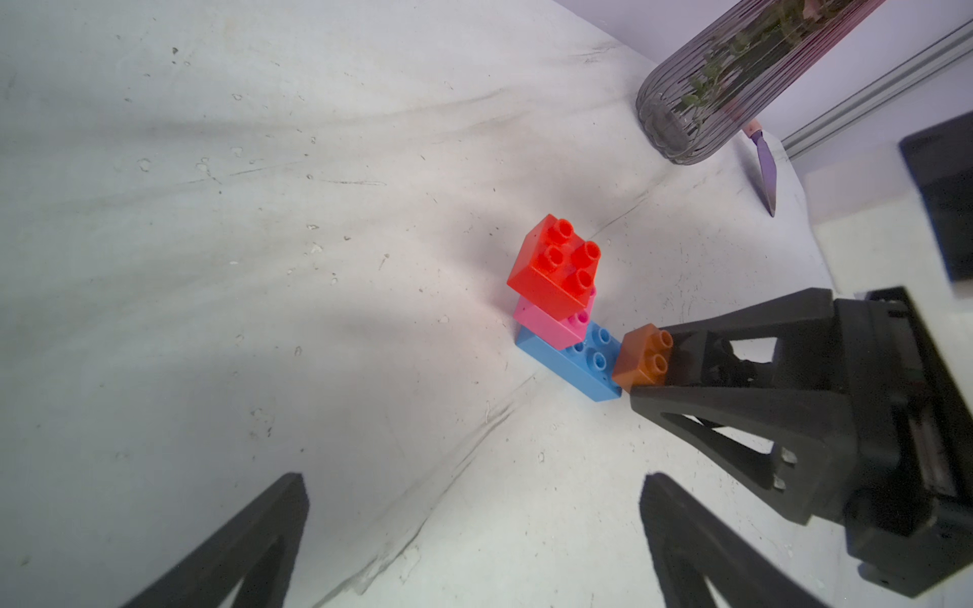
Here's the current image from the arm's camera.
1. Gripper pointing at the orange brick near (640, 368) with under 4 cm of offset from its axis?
no
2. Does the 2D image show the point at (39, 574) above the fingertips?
no
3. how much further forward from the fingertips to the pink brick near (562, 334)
7.9 cm
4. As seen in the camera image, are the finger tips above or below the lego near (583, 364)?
below
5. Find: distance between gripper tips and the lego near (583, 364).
10.9 cm
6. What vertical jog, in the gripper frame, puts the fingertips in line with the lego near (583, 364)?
2.6 cm down
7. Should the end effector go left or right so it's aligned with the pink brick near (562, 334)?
right
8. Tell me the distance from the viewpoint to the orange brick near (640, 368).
17.3 cm
